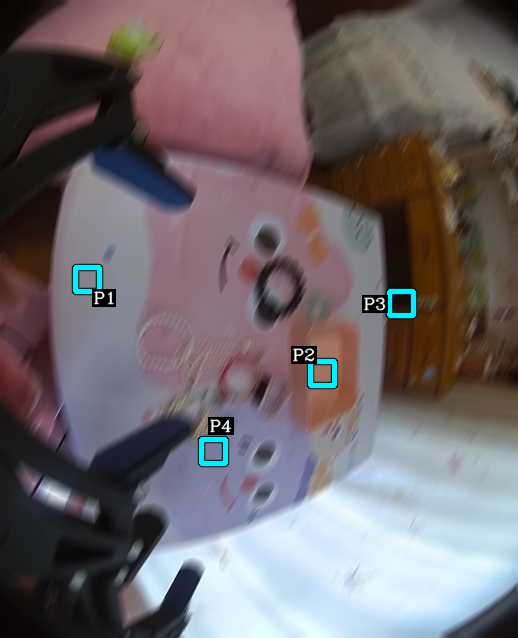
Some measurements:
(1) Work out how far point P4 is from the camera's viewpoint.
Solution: The camera is 33.7 cm from point P4.
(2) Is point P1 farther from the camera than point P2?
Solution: Nope.
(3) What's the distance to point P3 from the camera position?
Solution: I'd estimate 100.1 cm.
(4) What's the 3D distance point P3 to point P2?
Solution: About 75.9 cm, straight-line.
